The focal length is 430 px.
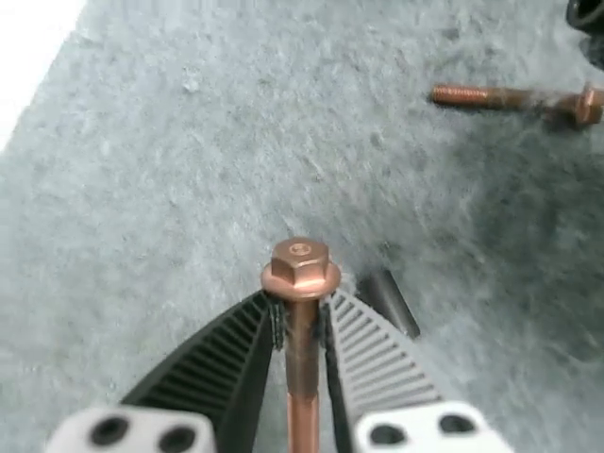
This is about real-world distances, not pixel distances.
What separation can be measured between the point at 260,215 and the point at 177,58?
139mm

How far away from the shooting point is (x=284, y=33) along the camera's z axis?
0.266 metres

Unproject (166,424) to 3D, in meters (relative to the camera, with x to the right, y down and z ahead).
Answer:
(-0.022, 0.032, 0.070)

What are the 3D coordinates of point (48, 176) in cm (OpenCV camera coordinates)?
(-20.1, -4.0, 33.8)

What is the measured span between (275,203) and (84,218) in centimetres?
15.7

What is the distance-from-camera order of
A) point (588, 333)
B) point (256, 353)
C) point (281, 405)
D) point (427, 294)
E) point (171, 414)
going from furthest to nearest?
point (281, 405) → point (427, 294) → point (588, 333) → point (256, 353) → point (171, 414)

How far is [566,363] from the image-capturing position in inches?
6.82

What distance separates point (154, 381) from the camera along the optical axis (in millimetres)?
85

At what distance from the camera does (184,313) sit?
258mm

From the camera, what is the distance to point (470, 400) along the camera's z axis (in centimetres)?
18.5

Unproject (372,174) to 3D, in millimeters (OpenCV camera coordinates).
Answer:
(37, -28, 224)

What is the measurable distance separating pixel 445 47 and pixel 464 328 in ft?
0.462

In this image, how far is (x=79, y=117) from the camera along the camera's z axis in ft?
1.098

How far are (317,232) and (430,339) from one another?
0.257ft

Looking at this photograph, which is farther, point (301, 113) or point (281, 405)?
point (301, 113)

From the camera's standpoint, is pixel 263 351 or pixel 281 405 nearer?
pixel 263 351

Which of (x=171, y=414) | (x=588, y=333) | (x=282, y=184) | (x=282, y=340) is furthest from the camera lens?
(x=282, y=184)

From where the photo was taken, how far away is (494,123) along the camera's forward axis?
0.665 ft

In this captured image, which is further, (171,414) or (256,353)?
(256,353)

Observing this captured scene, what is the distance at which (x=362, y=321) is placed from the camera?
0.343 feet

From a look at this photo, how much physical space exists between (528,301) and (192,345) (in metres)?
0.149

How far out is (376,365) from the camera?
89 millimetres

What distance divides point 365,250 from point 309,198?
0.146ft
